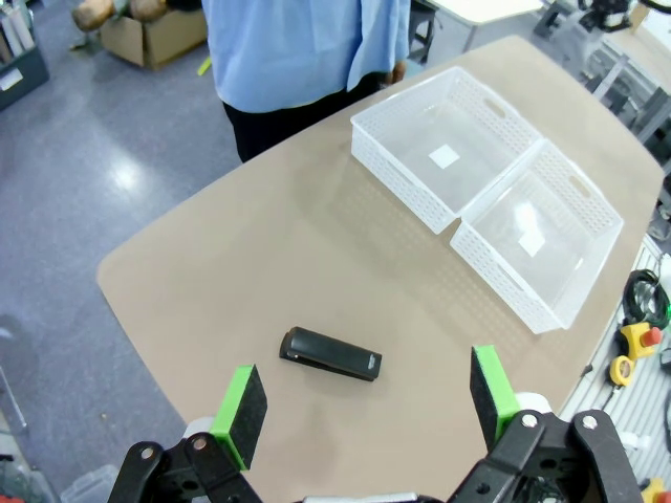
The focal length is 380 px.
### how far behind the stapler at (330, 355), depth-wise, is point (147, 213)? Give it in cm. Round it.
Just about 109 cm.

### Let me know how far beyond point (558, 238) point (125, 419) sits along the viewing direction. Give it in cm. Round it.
54 cm more distance.

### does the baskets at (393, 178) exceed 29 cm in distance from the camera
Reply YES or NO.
YES

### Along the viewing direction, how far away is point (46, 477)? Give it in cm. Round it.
Approximately 95 cm.

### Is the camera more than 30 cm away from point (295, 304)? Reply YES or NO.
YES

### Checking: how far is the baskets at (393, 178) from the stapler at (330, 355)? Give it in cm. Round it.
Best guess: 28 cm.

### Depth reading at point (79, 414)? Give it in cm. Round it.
About 110 cm from the camera.

